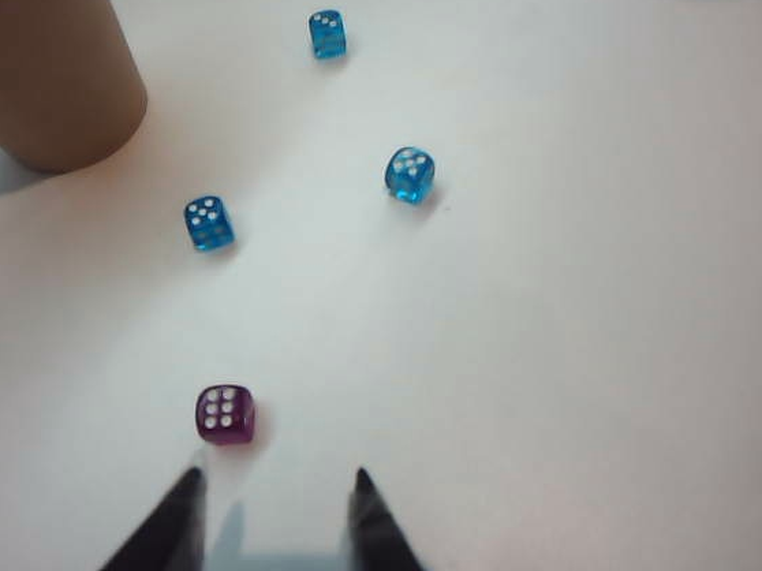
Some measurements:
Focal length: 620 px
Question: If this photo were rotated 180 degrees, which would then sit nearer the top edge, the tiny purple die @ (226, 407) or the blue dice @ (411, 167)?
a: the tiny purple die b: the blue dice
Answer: a

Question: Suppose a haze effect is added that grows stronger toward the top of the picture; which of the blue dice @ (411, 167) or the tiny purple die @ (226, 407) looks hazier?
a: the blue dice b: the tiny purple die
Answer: a

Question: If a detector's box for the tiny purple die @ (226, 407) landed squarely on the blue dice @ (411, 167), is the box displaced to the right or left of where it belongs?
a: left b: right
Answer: b

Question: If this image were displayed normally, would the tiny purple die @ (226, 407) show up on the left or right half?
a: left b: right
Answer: a

